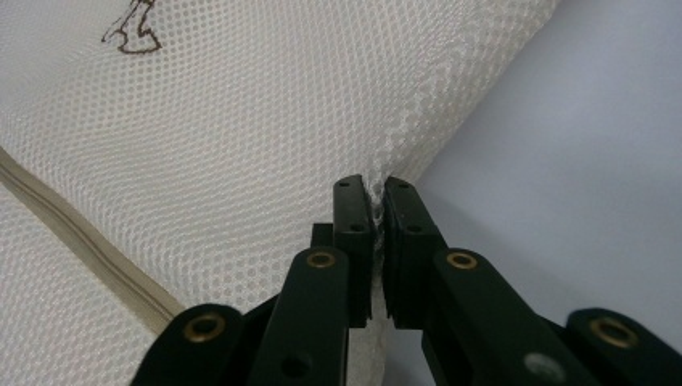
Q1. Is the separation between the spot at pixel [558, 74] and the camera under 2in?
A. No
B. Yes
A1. A. No

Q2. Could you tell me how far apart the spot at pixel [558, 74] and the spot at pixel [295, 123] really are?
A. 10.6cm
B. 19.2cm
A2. A. 10.6cm

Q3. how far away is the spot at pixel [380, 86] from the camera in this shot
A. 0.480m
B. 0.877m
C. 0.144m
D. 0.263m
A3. C. 0.144m

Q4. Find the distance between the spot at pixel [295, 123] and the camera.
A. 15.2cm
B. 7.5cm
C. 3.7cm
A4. A. 15.2cm

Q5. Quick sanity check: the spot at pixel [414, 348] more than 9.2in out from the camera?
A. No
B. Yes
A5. A. No

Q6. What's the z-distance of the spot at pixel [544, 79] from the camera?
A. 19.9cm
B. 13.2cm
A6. B. 13.2cm

